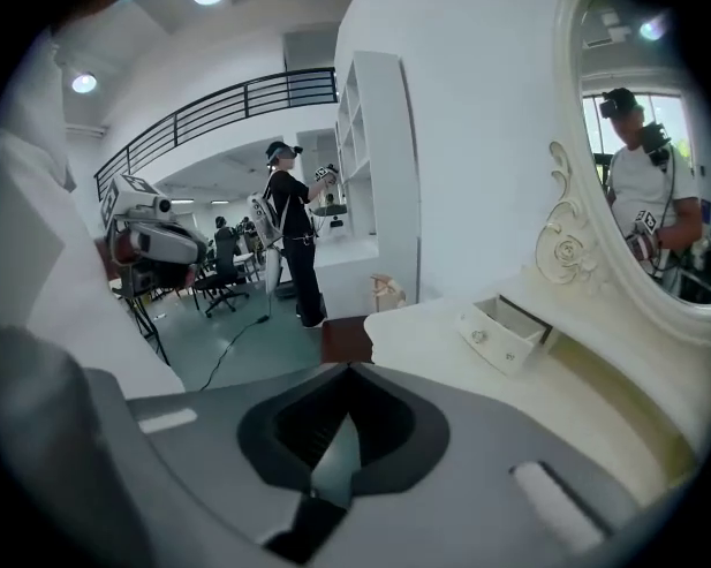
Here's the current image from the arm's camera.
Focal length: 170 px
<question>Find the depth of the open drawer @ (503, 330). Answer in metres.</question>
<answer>0.26 m</answer>
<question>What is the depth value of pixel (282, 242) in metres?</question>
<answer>1.37 m</answer>
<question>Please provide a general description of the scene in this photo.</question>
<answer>The photo shows a bright indoor space with white walls, a greenish floor and an upper level with a railing. A cream dressing table with an ornate mirror stands on the right, and a gripper fills the foreground. A person wearing a backpack stands further back near white shelving, while another person is reflected in the mirror.</answer>
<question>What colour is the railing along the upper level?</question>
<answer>Black.</answer>
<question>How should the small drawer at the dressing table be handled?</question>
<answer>Grasp it by a knob and move it gently.</answer>
